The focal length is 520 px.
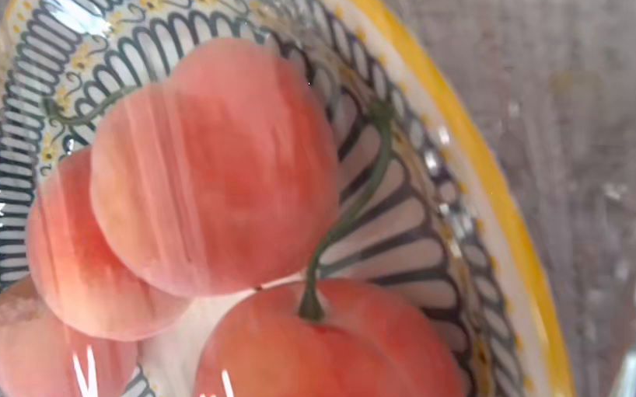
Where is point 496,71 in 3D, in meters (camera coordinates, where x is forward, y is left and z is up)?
(0.108, -0.034, 0.023)

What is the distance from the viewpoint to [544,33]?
10.2 cm

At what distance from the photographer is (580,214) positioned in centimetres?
10.4

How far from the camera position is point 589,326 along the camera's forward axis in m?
0.106

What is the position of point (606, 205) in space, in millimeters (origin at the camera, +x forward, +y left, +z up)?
(101, -50, -1)

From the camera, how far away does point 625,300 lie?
0.335 ft

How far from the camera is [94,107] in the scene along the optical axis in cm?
15.2

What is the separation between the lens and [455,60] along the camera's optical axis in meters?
0.112

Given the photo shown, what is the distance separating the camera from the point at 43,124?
6.59 inches

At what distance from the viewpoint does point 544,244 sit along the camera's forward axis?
0.108 m

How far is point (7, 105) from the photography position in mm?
176

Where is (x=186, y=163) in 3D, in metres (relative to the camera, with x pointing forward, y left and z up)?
(0.096, 0.025, 0.006)
